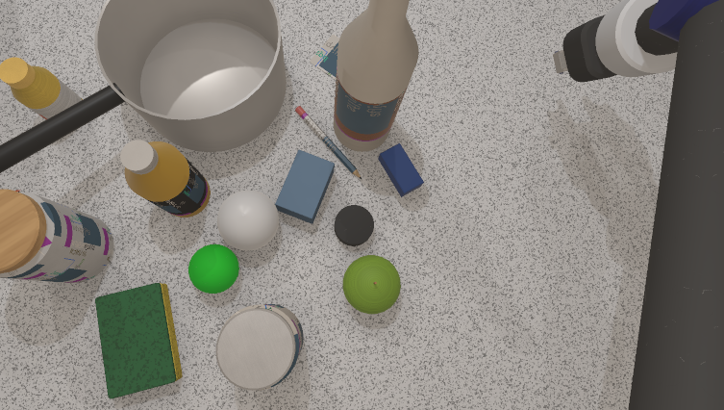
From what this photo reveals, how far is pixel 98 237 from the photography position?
50.8 centimetres

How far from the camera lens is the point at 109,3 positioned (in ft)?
1.615

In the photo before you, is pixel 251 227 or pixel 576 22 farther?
pixel 576 22

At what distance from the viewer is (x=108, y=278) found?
541 mm

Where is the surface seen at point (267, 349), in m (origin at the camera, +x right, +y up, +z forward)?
(-0.088, -0.134, 0.423)

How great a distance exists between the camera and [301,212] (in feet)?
1.766

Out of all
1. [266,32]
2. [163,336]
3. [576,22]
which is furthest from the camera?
[576,22]

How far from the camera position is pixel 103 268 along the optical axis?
0.534 metres

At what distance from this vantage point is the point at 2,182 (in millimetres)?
553

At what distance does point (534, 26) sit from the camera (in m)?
0.662

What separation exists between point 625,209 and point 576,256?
0.096 metres

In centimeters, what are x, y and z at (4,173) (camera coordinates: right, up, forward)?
(-44.7, 3.9, 55.6)

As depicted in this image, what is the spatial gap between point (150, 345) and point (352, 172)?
0.309 meters

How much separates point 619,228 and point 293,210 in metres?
0.423

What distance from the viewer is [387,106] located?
0.469 m

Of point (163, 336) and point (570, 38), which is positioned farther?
point (163, 336)

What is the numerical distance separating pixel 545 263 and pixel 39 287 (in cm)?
61.9
